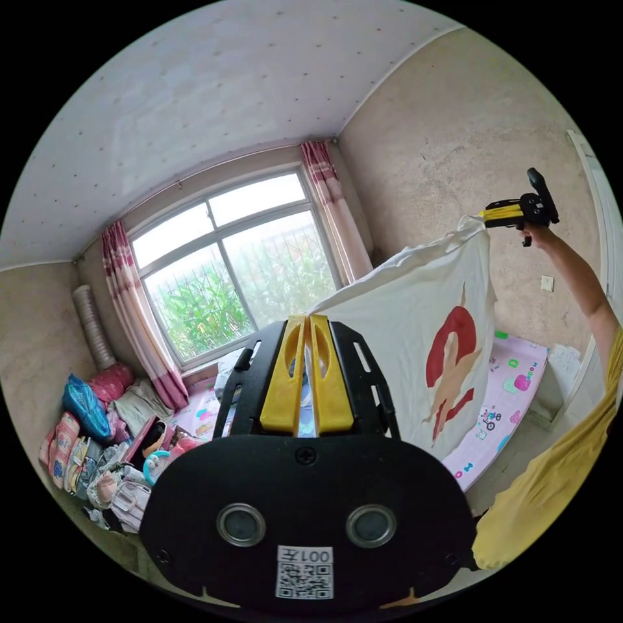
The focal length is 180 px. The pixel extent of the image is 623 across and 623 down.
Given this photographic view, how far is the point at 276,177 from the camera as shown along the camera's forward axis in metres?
2.091

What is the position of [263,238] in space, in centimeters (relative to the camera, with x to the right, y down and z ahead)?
(-69.2, -106.5, 230.7)

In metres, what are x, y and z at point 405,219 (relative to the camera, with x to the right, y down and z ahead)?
(1.058, -1.118, 1.783)

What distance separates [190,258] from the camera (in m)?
2.077

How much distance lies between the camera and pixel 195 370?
2247mm

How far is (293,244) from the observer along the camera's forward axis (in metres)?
2.446

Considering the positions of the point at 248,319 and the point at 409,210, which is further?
the point at 248,319

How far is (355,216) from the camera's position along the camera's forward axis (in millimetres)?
2375

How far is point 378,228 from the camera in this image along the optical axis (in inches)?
89.46

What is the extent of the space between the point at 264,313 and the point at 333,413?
8.430 ft

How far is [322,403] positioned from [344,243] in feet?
7.902

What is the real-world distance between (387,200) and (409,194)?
37.6cm

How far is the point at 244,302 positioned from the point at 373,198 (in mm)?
2245

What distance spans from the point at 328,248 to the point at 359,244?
0.485 meters

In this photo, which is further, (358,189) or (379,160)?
(358,189)

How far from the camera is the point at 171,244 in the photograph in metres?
1.923

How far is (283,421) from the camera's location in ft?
0.202

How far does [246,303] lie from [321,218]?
5.244 ft

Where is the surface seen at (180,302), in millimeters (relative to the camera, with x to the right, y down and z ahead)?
(-1897, -193, 2160)

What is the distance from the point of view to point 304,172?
2.114m
